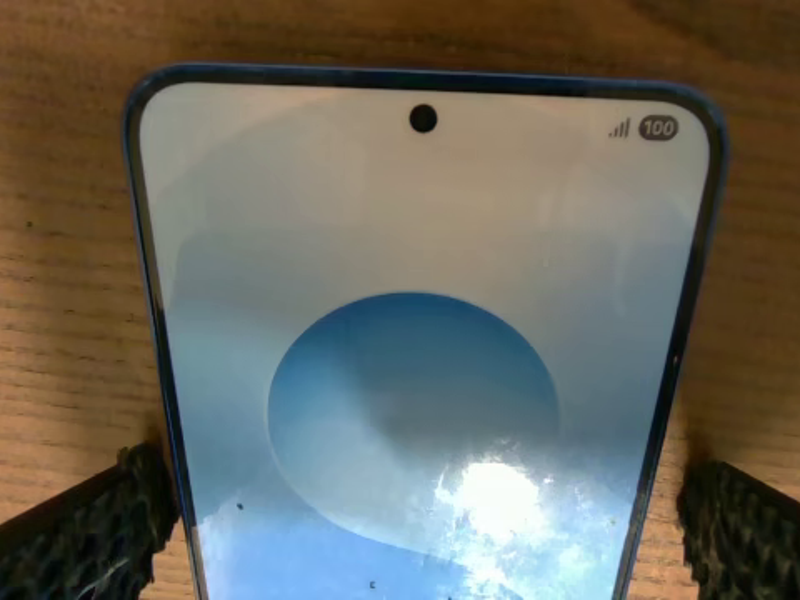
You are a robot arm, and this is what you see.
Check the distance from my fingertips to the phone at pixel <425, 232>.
4.9 centimetres

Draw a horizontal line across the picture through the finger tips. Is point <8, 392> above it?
yes

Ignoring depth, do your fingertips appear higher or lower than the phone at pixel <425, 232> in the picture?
lower

